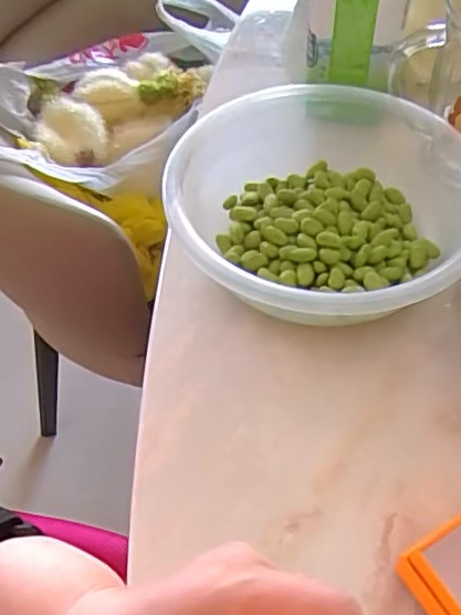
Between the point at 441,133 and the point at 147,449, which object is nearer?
the point at 147,449

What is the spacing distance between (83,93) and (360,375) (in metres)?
0.54

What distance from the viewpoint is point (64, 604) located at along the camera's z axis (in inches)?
9.88

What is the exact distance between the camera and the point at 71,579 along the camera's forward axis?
0.26 metres

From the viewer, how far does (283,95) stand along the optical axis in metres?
0.44

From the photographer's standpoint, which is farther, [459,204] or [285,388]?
[459,204]

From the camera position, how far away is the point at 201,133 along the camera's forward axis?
417 millimetres

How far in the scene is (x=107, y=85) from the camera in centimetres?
74.5

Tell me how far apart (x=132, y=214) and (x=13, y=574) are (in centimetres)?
49.2

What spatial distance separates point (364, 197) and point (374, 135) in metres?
0.09

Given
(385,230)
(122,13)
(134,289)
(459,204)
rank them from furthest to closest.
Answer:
(122,13) → (134,289) → (459,204) → (385,230)

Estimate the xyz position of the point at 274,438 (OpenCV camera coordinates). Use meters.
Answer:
(0.024, 0.070, 0.344)

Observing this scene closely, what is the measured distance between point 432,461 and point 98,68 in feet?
2.10

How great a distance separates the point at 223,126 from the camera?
1.391ft

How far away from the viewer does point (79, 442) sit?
3.886ft

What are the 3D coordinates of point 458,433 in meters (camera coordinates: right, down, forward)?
(0.123, 0.068, 0.343)

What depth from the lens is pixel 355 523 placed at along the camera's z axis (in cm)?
31.4

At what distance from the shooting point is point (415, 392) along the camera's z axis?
0.36 m

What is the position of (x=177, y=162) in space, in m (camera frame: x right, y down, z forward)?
(-0.033, -0.090, 0.401)

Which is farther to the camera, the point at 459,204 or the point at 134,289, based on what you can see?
the point at 134,289

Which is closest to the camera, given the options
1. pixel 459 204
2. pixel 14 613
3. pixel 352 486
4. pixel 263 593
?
pixel 263 593

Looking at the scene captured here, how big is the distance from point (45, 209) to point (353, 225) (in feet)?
1.14

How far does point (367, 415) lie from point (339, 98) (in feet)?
0.71
